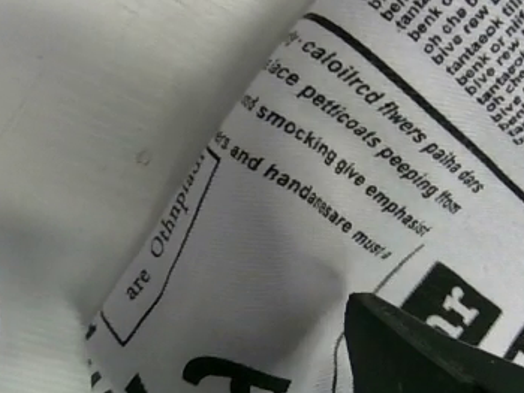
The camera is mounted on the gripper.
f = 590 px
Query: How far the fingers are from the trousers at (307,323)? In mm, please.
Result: 37
